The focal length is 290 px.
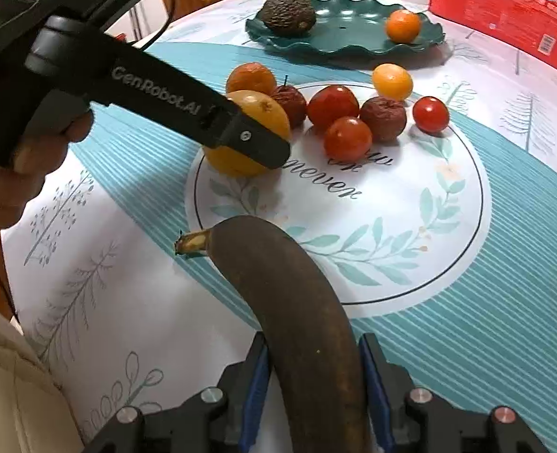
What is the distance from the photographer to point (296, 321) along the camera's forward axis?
0.324ft

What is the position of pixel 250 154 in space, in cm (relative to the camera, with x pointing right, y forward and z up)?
(-1.5, 15.4, 3.9)

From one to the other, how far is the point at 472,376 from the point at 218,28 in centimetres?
52.1

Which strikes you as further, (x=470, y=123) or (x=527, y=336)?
(x=470, y=123)

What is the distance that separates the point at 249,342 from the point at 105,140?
25.2cm

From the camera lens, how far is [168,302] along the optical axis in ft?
0.480

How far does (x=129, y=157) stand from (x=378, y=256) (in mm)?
213

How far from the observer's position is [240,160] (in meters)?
0.161

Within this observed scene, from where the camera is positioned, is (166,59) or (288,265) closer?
(288,265)

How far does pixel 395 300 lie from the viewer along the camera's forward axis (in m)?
0.127

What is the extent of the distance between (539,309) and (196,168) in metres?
0.235

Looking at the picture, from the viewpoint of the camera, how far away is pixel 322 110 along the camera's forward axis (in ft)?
0.574

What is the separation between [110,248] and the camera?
0.174 meters

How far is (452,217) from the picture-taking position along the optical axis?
146 millimetres

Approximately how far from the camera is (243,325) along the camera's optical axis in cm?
13.3

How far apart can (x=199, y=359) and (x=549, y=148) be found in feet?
1.031

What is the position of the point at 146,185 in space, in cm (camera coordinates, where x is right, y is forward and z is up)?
(-9.8, 19.9, 3.3)

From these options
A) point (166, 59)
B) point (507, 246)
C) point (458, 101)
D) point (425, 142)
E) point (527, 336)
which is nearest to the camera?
point (527, 336)

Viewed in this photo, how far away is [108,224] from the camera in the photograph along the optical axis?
187 mm

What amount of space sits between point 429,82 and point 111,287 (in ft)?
1.006

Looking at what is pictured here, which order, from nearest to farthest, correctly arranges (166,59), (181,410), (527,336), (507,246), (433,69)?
(181,410), (527,336), (507,246), (433,69), (166,59)

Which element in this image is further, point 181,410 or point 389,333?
point 389,333

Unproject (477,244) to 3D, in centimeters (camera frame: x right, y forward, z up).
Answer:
(11.1, 13.4, -0.7)
